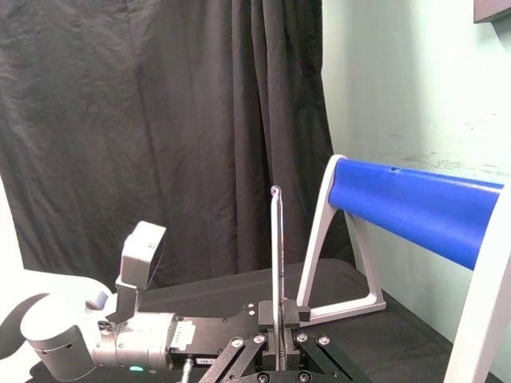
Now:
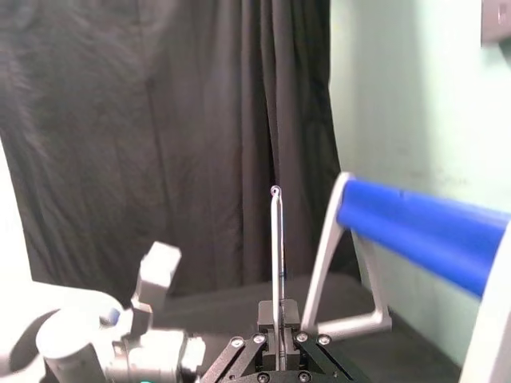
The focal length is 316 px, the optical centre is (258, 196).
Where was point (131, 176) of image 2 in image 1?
[122, 167]
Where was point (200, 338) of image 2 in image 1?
[190, 320]
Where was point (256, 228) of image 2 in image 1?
[250, 217]
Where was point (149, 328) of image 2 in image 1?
[136, 309]
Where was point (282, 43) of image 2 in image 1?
[272, 27]
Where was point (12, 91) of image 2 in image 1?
out of view
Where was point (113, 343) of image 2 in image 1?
[99, 325]
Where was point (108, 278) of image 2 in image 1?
[101, 271]
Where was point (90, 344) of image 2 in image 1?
[76, 326]
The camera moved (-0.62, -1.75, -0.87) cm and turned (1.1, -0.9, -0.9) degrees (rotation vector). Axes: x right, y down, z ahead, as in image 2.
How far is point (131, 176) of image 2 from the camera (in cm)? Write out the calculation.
Match in image 1: (122, 167)
Lens distortion: small
Without the rotation = (122, 167) rotated by (-1.1, 0.9, 0.9) degrees = (128, 171)
Disparity in y = 171 - 176 = -5 px, too small to triangulate
Estimated depth ≈ 122.8 cm
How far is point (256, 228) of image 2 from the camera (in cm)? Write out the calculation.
Match in image 1: (250, 217)
Lens distortion: small
Without the rotation = (250, 217) rotated by (-1.1, 0.9, 0.9) degrees = (255, 223)
Disparity in y = 223 - 228 = -5 px, too small to triangulate
Estimated depth ≈ 105.0 cm
